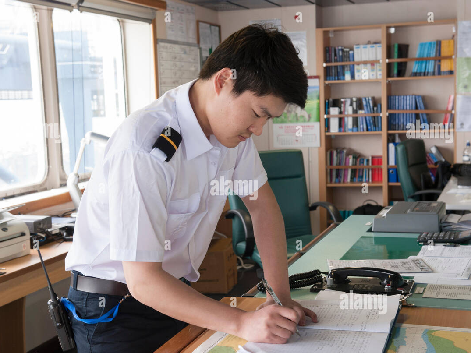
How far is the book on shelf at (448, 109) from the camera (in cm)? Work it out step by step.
Opposite edges: (453, 94), (445, 124)
Real size: about 32.0 cm
Size in the image = sqrt((453 - 445)^2 + (124 - 94)^2) = 31 px
Focal length: about 560 px
Distance from the camera = focal length * real size / size in the image = 560 * 32.0 / 31 = 578.1 cm
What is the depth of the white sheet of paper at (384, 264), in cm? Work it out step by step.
Opposite edges: (329, 269), (428, 265)
Real size: about 34.0 cm
Size in the image = sqrt((428 - 329)^2 + (269 - 265)^2) = 99 px
Distance from the camera = focal length * real size / size in the image = 560 * 34.0 / 99 = 192.3 cm
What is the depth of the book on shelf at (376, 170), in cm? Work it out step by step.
Opposite edges: (377, 155), (377, 182)
Real size: about 28.9 cm
Size in the image = 182 - 155 = 27 px
Distance from the camera = focal length * real size / size in the image = 560 * 28.9 / 27 = 599.4 cm
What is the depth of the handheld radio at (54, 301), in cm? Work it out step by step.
Opposite edges: (38, 239), (66, 351)
Real size: about 31.0 cm
Size in the image = sqrt((66 - 38)^2 + (351 - 239)^2) = 115 px
Distance from the camera = focal length * real size / size in the image = 560 * 31.0 / 115 = 151.0 cm
